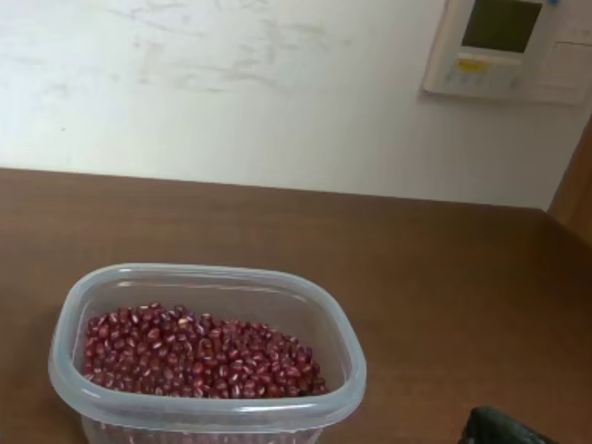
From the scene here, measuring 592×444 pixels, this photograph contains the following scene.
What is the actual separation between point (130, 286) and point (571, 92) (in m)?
0.606

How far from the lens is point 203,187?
1.973 ft

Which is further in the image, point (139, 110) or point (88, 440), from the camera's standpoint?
point (139, 110)

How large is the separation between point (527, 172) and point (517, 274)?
0.705 ft

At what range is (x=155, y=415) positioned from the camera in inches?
8.28

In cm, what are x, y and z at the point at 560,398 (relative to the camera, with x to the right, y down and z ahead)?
(19.2, 13.0, 39.3)

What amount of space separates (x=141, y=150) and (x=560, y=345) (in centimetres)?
46.5

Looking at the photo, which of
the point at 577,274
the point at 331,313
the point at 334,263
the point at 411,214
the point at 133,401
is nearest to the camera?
the point at 133,401

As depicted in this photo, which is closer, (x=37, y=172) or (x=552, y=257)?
(x=37, y=172)

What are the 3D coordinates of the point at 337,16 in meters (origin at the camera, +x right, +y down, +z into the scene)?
(0.043, -0.224, 0.568)

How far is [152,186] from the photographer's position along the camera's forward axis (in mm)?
579

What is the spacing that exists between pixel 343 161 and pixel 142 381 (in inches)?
17.55

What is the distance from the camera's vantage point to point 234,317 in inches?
12.67

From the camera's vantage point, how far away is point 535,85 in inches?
25.84

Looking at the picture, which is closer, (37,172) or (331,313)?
(331,313)

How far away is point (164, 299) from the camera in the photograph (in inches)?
12.05

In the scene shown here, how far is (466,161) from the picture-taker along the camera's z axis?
27.15 inches

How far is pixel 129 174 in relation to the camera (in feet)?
1.936

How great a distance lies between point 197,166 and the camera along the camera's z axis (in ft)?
1.986

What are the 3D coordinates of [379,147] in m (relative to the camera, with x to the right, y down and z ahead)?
(0.101, -0.092, 0.652)

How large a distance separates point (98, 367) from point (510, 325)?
36.2 cm

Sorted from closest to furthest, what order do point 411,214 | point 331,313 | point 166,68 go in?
point 331,313 < point 166,68 < point 411,214

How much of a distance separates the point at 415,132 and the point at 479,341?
0.988 feet
